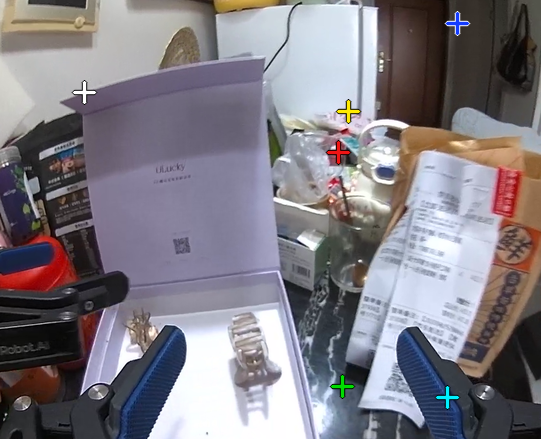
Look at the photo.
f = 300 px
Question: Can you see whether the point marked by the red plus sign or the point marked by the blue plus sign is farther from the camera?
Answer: the point marked by the blue plus sign

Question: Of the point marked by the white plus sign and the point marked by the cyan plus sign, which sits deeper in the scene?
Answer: the point marked by the white plus sign

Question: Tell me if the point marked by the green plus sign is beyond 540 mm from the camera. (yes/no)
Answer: no

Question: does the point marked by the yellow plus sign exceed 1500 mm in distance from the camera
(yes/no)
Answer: no

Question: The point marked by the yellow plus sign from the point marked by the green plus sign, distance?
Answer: approximately 824 mm

